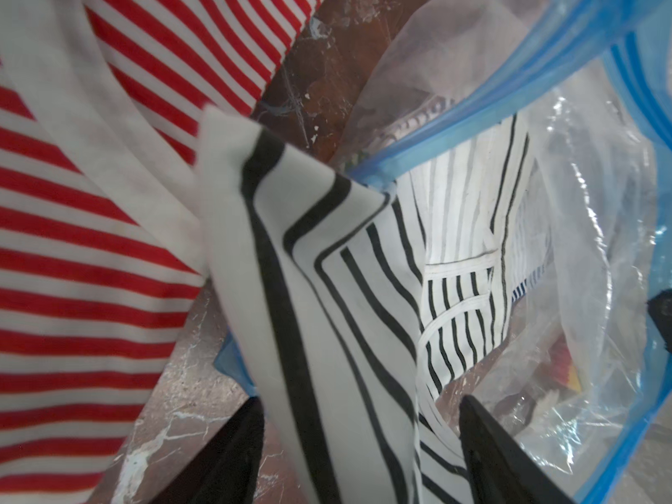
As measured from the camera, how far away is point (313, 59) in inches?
6.10

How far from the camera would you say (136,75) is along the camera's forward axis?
9.3 centimetres

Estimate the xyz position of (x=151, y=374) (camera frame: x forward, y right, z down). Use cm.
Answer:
(9.6, -5.8, 3.6)

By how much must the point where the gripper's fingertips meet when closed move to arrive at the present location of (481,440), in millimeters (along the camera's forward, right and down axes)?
(-22, 31, -2)

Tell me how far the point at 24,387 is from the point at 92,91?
7.6 centimetres

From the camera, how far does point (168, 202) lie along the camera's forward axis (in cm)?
9.6

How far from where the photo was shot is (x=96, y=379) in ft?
0.291

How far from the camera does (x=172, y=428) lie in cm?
15.1

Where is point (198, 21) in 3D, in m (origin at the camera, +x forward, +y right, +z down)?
(0.100, -0.046, -0.073)

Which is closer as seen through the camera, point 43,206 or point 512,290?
point 43,206

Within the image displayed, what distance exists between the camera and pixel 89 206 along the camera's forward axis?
0.087m

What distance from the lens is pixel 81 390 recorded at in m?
0.087

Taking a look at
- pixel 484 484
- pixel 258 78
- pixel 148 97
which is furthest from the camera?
pixel 258 78

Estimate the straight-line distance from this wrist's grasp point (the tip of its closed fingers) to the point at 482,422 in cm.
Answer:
3.8

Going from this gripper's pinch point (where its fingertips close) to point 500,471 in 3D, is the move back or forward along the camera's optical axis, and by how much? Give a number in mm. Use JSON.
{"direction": "back", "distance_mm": 31}

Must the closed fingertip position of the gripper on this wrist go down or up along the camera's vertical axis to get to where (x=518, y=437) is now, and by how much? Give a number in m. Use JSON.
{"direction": "down", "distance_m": 0.113}

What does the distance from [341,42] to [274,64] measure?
0.189 feet

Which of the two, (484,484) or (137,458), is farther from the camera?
(137,458)

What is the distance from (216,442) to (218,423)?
103 millimetres

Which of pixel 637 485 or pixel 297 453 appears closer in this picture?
pixel 297 453

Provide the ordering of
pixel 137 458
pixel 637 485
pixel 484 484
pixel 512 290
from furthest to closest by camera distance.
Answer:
pixel 637 485 → pixel 512 290 → pixel 137 458 → pixel 484 484

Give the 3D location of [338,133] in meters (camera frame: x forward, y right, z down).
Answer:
(0.170, 0.002, -0.067)

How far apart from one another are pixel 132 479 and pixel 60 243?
0.124 meters

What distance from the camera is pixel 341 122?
170mm

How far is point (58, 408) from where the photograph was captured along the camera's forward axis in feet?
0.278

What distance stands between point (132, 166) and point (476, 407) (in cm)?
12.4
